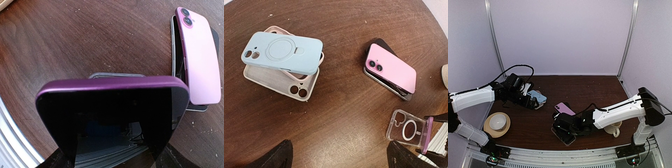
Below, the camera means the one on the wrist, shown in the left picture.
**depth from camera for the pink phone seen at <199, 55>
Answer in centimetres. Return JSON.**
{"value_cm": 12.6}

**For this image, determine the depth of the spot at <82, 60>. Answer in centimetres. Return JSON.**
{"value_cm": 14.7}

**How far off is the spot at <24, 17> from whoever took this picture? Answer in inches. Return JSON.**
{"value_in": 6.2}

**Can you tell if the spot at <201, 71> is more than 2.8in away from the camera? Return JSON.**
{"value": true}

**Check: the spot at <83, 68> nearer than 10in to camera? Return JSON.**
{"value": true}

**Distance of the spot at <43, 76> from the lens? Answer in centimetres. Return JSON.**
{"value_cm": 14.2}

